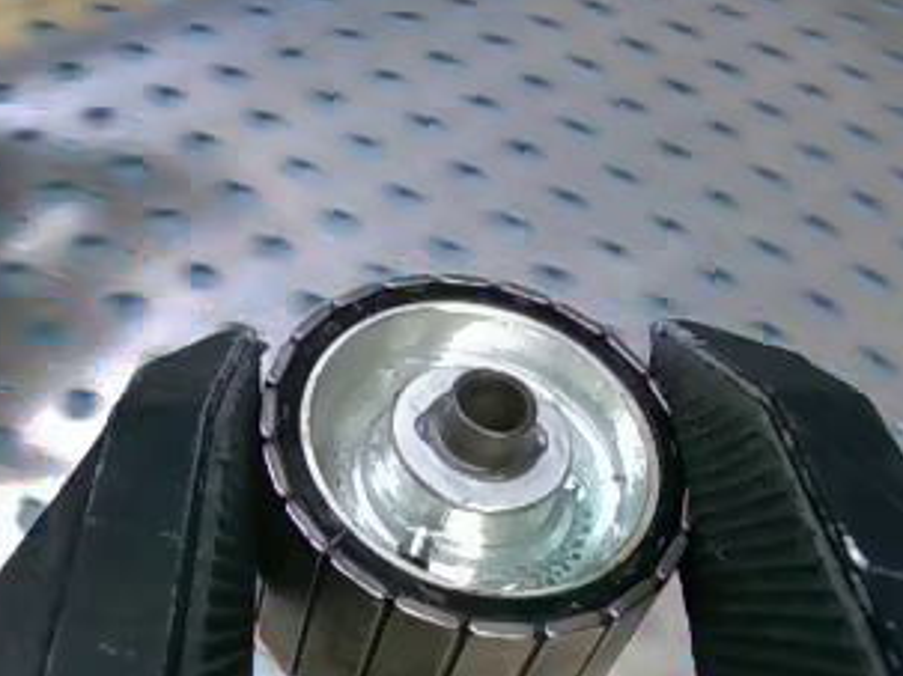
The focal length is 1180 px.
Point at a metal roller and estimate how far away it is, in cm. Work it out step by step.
Pixel: (475, 504)
Edge pixels: (266, 516), (683, 516)
Apparent size = 683 - 266 = 417 px
Actual size ≈ 3.1 cm
Distance = focal length * actual size / apparent size = 1180 * 3.1 / 417 = 8.8 cm
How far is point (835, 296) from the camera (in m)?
0.23
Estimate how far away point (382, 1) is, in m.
0.27
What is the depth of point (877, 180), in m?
0.26
